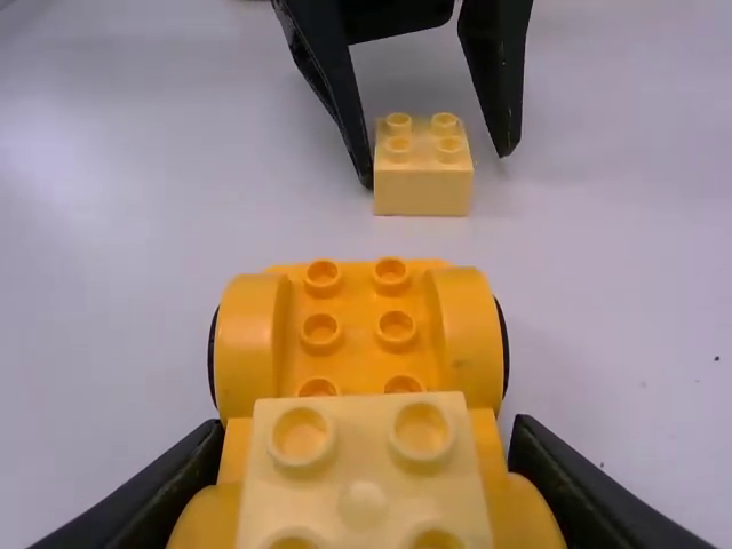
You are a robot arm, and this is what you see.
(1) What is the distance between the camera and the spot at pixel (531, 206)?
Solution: 15.6 centimetres
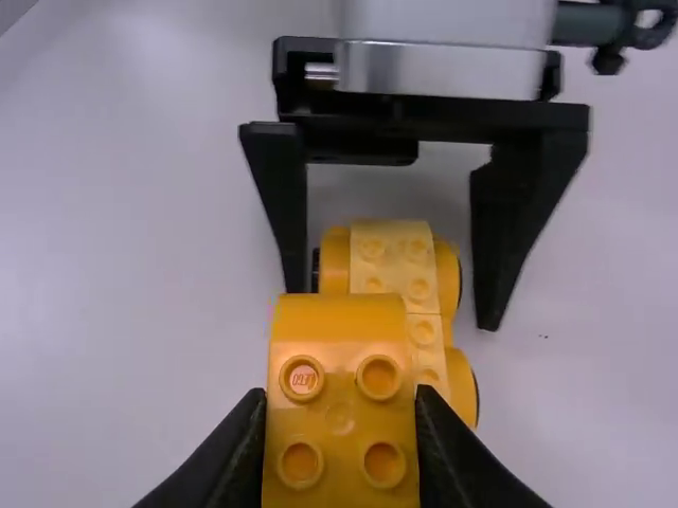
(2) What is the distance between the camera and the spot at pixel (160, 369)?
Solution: 17.0 centimetres
